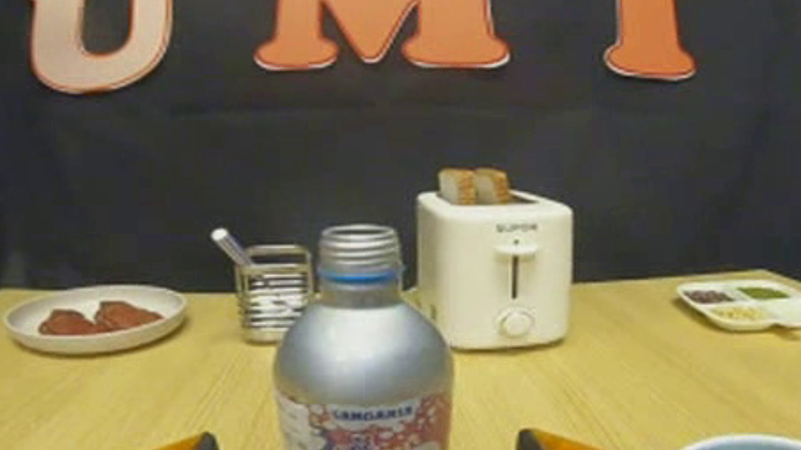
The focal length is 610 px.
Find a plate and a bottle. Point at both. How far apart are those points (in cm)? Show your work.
Plate: at (741, 302), depth ≈ 49.9 cm
Bottle: at (364, 364), depth ≈ 16.7 cm
Difference in the image plane ≈ 39.0 cm
Depth difference = 49.9 − 16.7 = 33.2 cm
Straight-line distance = √(difference in the image plane² + depth difference²) = √(39.0² + 33.2²) = 51.2 cm
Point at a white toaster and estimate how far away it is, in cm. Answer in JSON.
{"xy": [489, 248], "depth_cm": 43.7}
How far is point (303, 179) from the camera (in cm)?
76.4
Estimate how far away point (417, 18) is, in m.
0.709
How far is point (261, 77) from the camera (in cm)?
73.5
